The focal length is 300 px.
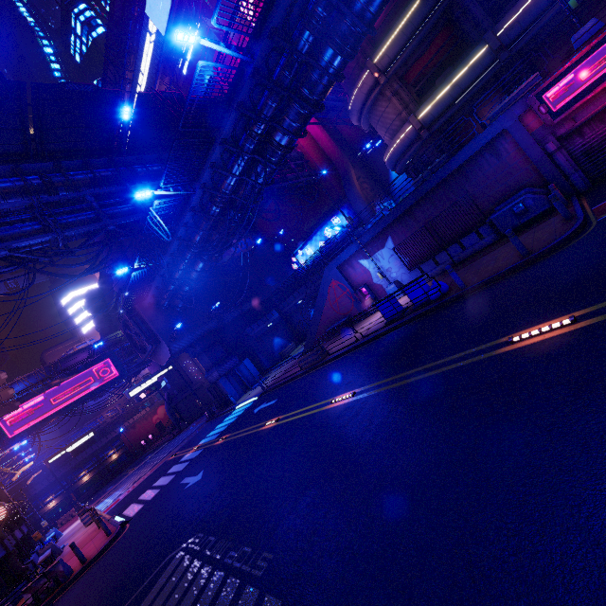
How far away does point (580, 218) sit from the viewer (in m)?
9.92

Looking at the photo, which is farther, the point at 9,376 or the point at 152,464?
the point at 9,376

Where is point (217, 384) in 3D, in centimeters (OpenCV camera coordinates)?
(-851, 813, 3009)

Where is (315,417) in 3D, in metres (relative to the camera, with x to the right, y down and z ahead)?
(0.45, 4.05, 10.77)

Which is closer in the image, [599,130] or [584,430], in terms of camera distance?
[584,430]

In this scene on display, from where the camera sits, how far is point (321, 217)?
3675 cm

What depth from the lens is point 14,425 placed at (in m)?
34.2

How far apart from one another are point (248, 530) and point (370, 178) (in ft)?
120

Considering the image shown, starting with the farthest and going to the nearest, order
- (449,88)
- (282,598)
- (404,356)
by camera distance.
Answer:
(449,88)
(404,356)
(282,598)

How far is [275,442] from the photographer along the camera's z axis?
37.0 ft

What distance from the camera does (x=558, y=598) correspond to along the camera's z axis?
8.50 ft

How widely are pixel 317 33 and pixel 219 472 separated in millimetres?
17924

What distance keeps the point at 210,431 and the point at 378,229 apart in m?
20.3

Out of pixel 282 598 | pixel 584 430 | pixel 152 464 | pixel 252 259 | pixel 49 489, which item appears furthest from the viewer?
pixel 49 489

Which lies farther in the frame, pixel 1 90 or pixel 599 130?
pixel 1 90

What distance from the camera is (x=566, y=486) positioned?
131 inches

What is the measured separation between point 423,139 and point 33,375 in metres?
45.3

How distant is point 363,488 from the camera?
560 centimetres

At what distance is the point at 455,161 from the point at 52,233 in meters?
21.0

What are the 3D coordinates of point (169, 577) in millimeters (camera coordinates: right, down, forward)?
(-3354, 6863, 7586)

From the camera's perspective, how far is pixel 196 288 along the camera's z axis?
26.5 meters

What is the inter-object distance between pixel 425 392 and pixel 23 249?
19.6 m

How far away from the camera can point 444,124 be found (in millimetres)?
19859
